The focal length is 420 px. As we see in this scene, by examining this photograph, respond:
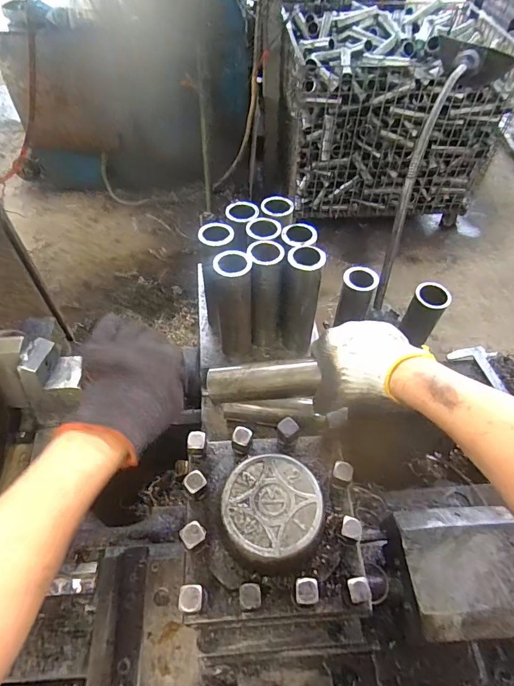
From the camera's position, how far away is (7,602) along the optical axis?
27.0cm

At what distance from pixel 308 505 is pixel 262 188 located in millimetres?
2245

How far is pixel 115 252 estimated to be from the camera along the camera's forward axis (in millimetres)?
2118

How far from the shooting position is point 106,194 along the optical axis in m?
2.336

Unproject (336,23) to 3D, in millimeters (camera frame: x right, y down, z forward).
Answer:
(345, -1394, 1817)

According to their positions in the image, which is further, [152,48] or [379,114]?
[152,48]

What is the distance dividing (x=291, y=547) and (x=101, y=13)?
89.62 inches

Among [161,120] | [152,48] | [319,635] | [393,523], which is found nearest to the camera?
[319,635]

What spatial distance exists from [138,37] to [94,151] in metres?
0.579

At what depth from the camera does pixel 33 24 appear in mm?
1749

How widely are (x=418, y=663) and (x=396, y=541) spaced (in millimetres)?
137

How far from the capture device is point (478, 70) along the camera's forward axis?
68.9 centimetres

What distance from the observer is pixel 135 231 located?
213.5 centimetres

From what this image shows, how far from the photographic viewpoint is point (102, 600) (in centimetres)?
48.0

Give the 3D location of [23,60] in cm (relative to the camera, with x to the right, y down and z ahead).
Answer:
(-103.6, -125.4, 185.0)

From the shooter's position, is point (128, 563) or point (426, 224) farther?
point (426, 224)

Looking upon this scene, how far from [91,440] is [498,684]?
498mm

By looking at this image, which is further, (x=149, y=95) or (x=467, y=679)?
(x=149, y=95)

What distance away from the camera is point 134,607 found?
485 mm

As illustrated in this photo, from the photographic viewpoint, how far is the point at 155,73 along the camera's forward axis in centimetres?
198.1

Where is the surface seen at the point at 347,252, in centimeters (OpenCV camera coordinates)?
(49.4, -49.4, 228.0)

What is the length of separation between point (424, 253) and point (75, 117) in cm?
184.1

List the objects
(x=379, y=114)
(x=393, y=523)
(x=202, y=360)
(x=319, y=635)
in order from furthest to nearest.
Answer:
(x=379, y=114)
(x=202, y=360)
(x=393, y=523)
(x=319, y=635)
